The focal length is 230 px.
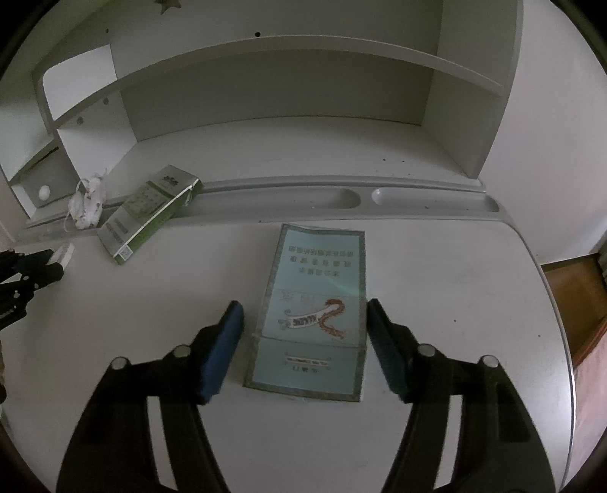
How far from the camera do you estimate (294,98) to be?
0.275 metres

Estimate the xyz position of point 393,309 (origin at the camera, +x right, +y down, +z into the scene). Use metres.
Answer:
(0.056, 0.034, 0.129)

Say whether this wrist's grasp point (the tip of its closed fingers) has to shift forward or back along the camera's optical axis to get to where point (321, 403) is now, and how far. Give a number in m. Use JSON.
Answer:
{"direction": "back", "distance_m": 0.029}

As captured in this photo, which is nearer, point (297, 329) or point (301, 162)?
point (297, 329)

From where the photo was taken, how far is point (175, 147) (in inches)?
10.65

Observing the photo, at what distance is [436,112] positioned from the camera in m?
0.256

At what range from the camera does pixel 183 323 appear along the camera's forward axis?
0.416ft

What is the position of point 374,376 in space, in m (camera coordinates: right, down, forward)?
(0.039, 0.065, 0.106)

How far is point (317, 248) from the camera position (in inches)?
5.56

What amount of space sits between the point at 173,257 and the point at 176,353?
4.02 inches

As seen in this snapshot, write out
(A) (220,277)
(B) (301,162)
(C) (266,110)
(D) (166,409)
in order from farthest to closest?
1. (C) (266,110)
2. (B) (301,162)
3. (A) (220,277)
4. (D) (166,409)

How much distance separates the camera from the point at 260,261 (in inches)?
6.05

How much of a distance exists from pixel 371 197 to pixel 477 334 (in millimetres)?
138

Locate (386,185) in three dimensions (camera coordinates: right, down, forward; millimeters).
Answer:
(79, -62, 200)

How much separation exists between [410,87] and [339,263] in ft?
1.006

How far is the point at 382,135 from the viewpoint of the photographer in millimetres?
270

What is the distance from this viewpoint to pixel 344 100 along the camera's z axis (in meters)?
0.278

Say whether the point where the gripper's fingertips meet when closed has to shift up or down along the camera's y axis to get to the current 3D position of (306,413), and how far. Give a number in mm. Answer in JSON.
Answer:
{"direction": "down", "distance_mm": 44}

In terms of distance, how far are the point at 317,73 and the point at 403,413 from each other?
362 millimetres

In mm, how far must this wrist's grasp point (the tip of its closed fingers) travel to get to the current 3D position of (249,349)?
36

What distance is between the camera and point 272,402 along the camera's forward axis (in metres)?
0.100

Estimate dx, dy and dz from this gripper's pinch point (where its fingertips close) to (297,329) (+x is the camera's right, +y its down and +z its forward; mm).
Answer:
(-3, 2, -18)

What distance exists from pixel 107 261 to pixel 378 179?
10.43 inches

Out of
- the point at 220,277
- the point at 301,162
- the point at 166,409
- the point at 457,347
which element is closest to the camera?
the point at 166,409

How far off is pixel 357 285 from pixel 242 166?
174 millimetres

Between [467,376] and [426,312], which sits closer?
[467,376]
